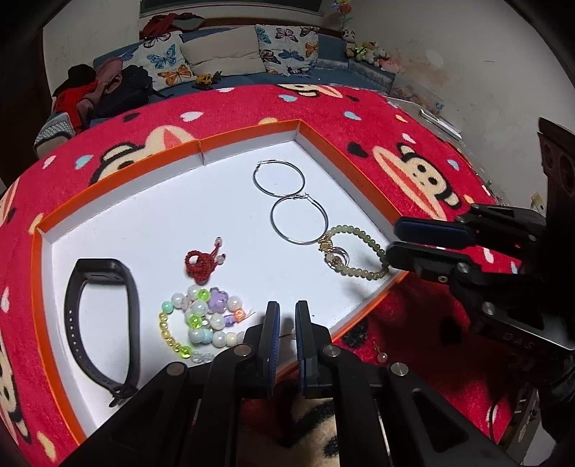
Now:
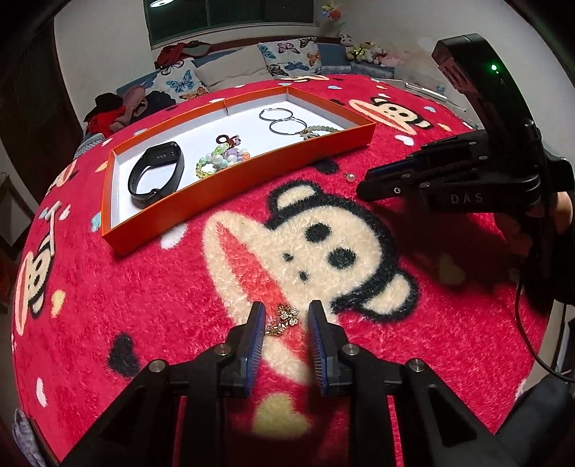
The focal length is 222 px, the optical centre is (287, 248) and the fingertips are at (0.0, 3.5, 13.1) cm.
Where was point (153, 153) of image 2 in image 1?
[87, 273]
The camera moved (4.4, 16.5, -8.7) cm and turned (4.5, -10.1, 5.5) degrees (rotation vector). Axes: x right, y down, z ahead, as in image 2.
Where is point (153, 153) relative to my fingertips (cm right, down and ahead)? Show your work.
Match in image 1: (87, 273)
Lens distortion: too large to triangulate
Estimated depth ~ 22.9 cm
Right of the camera ~ -17.3 cm
Down from the camera ~ -12.3 cm
Offset = (right, down, depth) - fingertips = (-17.3, -12.3, 22.9) - (0.0, 3.5, 13.1) = (-17.3, -15.8, 9.8) cm
Between the fingers? no
